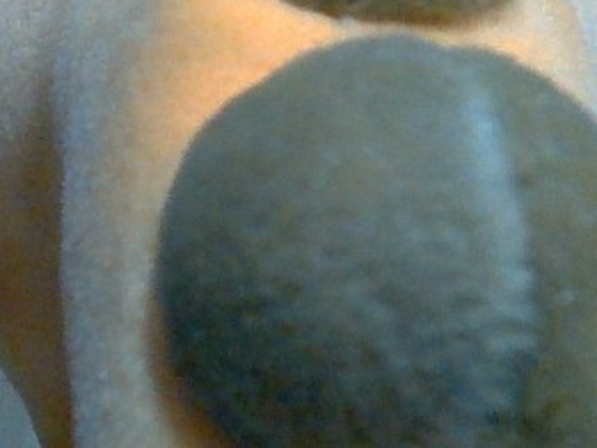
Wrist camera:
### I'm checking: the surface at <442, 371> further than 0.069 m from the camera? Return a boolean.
false

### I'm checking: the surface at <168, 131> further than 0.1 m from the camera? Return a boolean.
false

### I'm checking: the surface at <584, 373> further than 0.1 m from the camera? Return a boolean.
false

